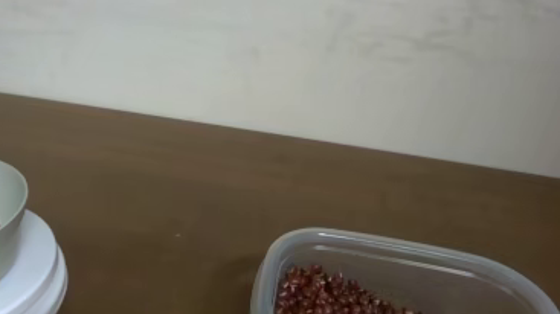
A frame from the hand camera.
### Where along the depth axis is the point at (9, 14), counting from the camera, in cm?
The depth is 60.0 centimeters.

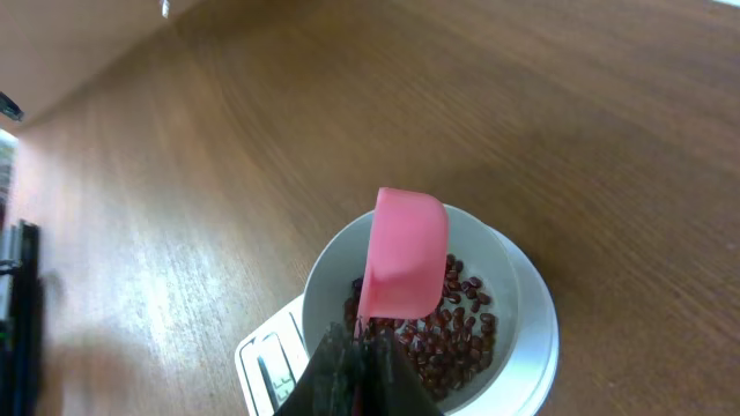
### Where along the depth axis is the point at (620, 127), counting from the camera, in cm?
The depth is 30.2 centimeters.

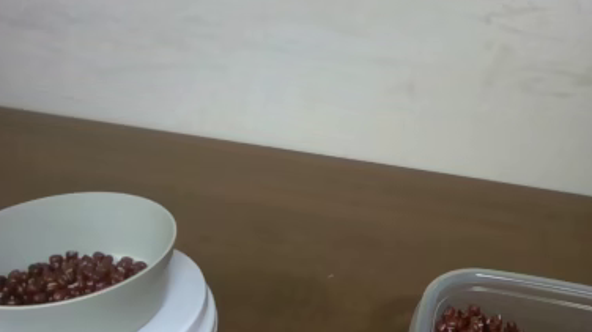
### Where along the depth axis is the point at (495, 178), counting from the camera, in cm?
The depth is 59.4 centimeters.

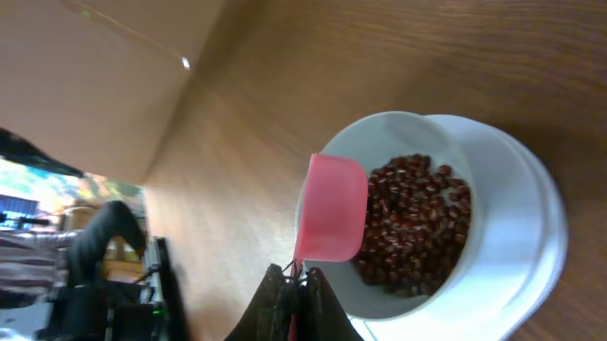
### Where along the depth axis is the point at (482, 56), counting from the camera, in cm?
The depth is 24.3 centimeters.

